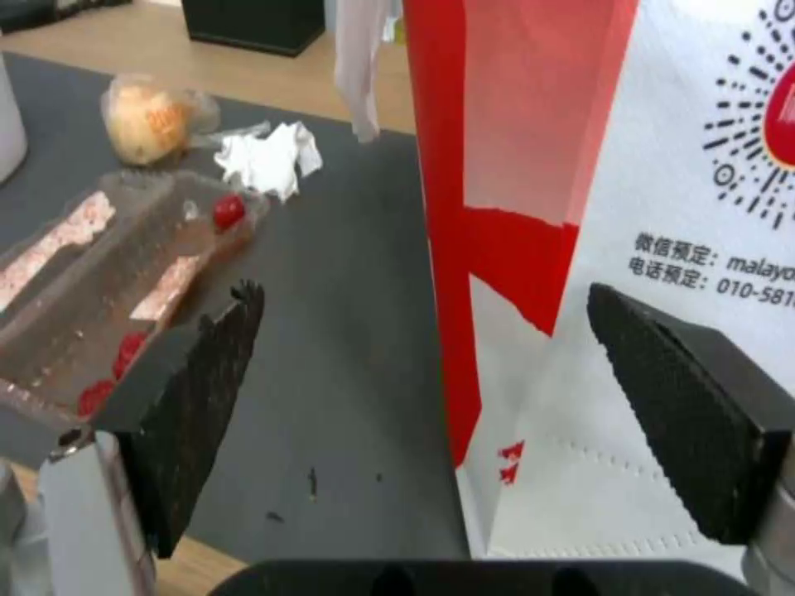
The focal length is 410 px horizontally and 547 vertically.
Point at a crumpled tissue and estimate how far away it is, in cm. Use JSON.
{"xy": [267, 157], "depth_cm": 42.3}
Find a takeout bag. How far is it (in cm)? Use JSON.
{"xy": [630, 249], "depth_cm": 12.1}
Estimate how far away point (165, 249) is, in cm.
36.2
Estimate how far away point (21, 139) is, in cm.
43.2
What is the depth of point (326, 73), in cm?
61.6
